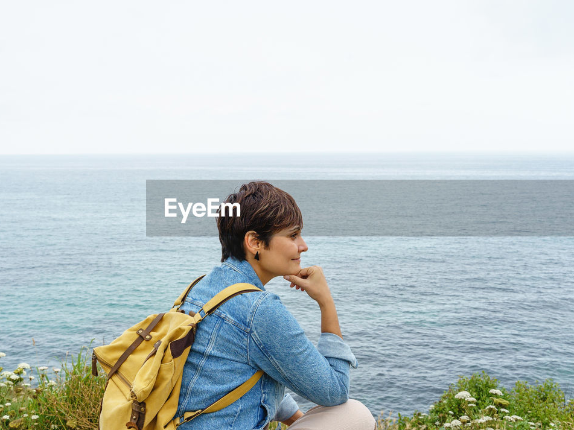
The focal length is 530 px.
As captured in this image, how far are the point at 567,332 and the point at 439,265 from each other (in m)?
18.8

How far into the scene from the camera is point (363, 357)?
28.0m

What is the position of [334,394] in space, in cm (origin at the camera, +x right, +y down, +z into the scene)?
(24, 91, 272)

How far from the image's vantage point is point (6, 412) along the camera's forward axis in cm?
469

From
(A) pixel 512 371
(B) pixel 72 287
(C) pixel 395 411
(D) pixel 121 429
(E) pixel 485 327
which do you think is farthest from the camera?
(B) pixel 72 287

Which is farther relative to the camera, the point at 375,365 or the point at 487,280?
the point at 487,280

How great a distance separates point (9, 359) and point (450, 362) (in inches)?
887

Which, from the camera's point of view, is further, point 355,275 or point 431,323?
point 355,275

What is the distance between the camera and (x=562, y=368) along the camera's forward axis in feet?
91.6

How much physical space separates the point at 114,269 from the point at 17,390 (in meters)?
45.2

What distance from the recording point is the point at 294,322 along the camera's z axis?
2539 millimetres

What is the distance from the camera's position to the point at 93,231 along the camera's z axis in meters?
71.1

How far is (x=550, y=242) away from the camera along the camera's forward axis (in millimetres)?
67355

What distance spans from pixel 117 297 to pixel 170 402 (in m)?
39.3

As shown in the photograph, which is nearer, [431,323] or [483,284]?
[431,323]

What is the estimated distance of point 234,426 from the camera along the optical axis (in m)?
2.61

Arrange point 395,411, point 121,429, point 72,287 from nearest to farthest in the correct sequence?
point 121,429 < point 395,411 < point 72,287

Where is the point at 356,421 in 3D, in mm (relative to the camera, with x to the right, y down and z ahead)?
(368, 1105, 2880)

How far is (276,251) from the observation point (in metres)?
2.79

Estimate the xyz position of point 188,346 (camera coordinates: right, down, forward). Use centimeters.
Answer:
(-46, 61, 246)

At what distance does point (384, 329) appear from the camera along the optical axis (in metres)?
32.7

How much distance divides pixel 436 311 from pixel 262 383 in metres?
36.0

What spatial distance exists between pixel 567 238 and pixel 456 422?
73745mm
